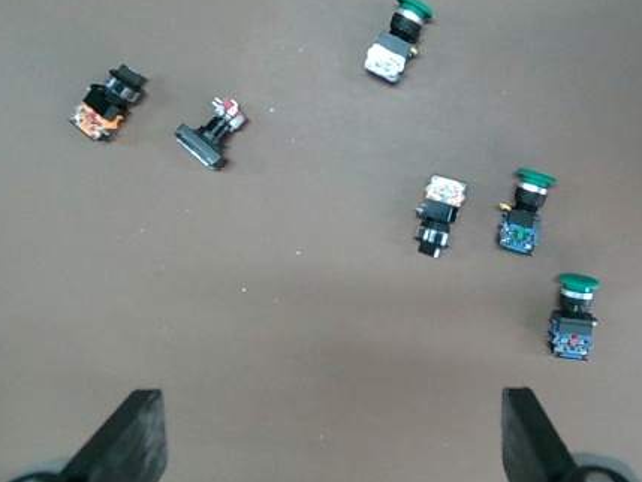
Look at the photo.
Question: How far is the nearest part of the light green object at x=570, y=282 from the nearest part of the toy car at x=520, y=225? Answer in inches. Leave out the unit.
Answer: 1.4

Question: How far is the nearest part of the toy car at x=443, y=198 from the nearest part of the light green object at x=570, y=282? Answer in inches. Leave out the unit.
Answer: 4.2

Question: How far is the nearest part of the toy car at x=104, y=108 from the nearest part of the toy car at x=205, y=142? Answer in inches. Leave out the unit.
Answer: 2.2

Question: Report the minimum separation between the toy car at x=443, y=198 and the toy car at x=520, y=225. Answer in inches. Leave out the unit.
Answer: 1.5

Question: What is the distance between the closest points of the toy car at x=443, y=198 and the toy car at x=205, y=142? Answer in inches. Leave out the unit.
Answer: 7.4

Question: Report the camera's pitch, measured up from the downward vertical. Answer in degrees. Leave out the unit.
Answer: 11

